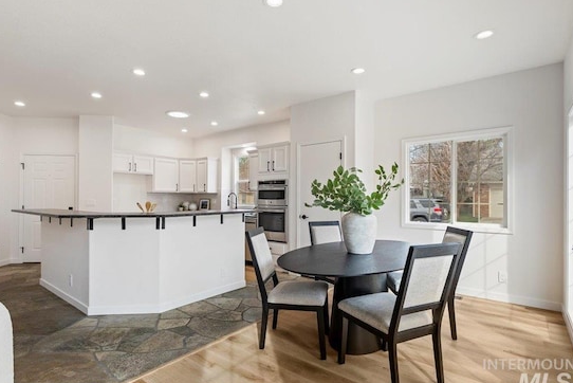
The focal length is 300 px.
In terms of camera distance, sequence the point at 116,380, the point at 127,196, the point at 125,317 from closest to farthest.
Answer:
the point at 116,380, the point at 125,317, the point at 127,196

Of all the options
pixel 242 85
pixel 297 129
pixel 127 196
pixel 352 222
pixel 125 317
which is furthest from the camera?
pixel 127 196

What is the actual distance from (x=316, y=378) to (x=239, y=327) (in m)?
1.03

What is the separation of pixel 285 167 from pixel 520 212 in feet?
10.1

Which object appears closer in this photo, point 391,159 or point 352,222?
point 352,222

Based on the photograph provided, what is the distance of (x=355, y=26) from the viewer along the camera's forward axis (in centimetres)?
262

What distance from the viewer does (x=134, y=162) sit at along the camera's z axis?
230 inches

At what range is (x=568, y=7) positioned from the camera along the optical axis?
2.44 metres

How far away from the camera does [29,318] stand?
2.95 meters

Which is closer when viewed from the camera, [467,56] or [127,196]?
[467,56]

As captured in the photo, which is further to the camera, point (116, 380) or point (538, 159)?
point (538, 159)

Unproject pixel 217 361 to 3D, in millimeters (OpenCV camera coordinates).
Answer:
(-523, 1274, 2246)

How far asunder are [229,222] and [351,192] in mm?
1967

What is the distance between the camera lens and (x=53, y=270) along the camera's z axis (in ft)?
12.3

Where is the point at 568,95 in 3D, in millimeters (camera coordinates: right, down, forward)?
(2692, -914, 3050)

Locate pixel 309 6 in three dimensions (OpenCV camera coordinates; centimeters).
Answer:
(17, -138, 232)

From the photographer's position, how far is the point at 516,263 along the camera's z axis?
3566mm

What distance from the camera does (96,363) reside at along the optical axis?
7.14 feet

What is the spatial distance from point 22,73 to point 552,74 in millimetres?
5921

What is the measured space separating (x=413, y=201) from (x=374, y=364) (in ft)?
8.74

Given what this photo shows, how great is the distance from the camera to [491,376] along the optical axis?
6.96 feet

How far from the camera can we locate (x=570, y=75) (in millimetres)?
2946

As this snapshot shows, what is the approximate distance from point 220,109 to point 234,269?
2587mm
